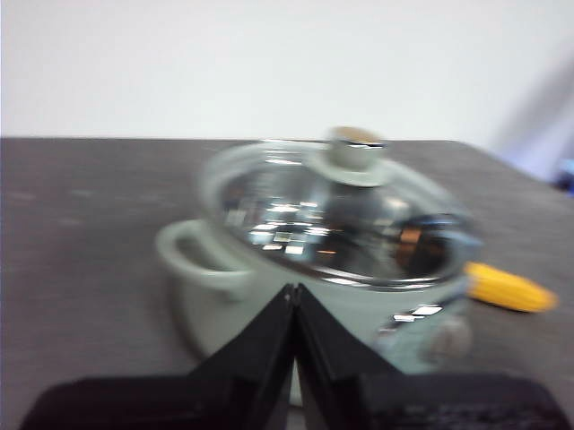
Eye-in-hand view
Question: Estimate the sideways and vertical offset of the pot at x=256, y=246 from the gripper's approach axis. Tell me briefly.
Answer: The gripper should go 0.024m left and 0.039m down.

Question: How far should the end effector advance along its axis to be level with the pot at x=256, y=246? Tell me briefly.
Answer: Something like 0.122m.

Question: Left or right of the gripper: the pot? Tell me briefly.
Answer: Left, no doubt.

